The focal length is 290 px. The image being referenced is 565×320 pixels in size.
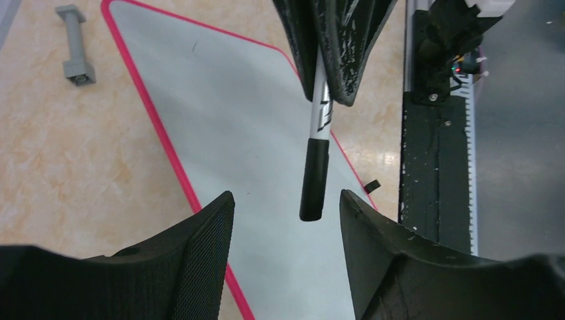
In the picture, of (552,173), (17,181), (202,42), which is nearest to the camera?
(202,42)

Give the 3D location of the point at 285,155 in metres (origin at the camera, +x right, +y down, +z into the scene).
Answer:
(-0.002, -0.005, 0.344)

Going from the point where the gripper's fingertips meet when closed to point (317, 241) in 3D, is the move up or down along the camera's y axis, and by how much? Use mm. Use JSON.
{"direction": "down", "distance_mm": 66}

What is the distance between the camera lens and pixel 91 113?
472 mm

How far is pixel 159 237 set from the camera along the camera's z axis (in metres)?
0.09

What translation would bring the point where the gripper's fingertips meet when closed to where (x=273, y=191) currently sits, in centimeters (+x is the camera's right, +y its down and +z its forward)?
(-1.4, 1.3, 14.3)

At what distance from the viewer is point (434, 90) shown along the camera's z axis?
0.52m

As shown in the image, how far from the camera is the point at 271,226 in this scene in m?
0.26

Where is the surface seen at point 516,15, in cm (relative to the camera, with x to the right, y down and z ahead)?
(46.8, -29.6, 58.1)

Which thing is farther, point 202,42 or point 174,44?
point 202,42

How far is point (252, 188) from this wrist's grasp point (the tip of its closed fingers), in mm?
126

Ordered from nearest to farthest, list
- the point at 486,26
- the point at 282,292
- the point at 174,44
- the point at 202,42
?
1. the point at 282,292
2. the point at 174,44
3. the point at 202,42
4. the point at 486,26

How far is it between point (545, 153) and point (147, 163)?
2.263 ft

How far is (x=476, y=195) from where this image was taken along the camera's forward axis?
1.587ft

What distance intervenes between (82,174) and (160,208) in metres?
0.14

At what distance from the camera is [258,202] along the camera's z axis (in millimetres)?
266

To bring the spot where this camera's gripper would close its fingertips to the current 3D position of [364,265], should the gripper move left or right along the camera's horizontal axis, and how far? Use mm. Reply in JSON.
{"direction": "right", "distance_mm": 26}

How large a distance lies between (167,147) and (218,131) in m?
0.07

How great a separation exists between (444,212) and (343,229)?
41.3 centimetres

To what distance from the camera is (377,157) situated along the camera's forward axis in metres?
0.49

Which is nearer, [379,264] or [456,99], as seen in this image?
[379,264]

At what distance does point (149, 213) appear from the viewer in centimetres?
44.1

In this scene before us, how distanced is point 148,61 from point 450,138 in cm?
48.5

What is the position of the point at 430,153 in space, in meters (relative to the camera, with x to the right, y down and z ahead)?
(0.249, -0.011, 0.498)

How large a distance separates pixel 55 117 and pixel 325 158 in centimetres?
52.0

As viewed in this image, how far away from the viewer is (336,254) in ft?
1.03

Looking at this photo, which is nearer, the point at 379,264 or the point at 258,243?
the point at 379,264
